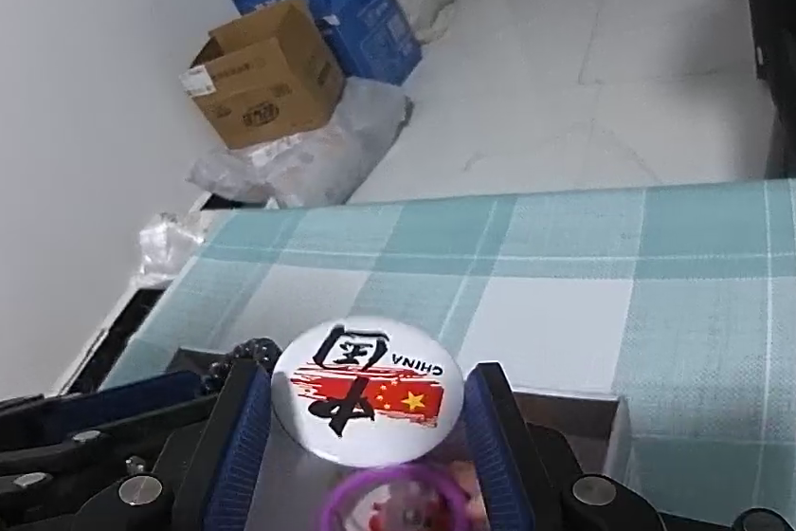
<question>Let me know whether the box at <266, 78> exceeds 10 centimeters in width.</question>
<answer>yes</answer>
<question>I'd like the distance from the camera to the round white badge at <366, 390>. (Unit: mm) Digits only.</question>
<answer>121</answer>
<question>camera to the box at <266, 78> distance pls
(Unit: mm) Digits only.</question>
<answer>1111</answer>
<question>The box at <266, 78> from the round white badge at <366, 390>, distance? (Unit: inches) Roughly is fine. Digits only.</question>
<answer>42</answer>
